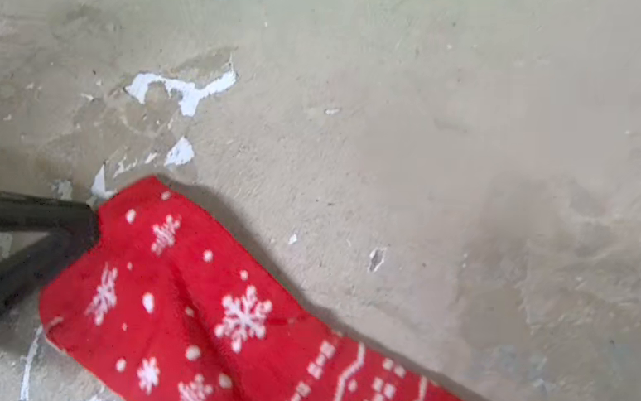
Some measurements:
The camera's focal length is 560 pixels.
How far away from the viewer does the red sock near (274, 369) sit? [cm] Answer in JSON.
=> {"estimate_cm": 21.7}
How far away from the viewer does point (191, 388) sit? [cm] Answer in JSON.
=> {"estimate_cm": 21.9}
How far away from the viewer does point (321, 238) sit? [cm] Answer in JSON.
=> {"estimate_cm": 24.1}
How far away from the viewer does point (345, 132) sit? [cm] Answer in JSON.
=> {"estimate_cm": 25.5}
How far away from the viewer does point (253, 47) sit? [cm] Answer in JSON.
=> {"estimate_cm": 28.5}
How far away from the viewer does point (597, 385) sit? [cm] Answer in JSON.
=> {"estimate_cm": 19.7}
